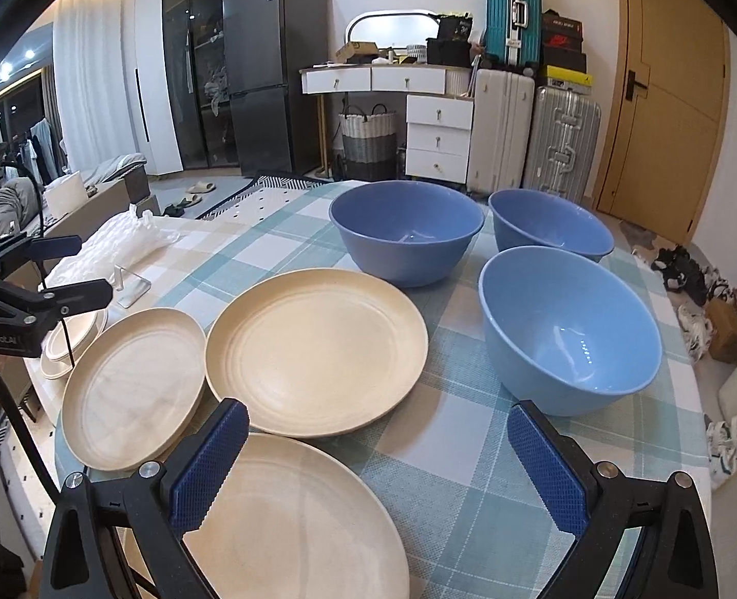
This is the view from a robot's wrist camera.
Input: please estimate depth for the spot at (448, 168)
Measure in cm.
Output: ~192.2 centimetres
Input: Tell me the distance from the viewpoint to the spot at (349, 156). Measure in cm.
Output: ~217.5 centimetres
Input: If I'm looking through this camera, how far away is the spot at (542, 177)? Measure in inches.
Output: ~64.5 inches
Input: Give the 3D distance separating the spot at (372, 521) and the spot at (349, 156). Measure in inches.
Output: ~92.4 inches
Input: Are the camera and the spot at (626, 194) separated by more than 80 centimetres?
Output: yes
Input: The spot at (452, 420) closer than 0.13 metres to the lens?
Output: no
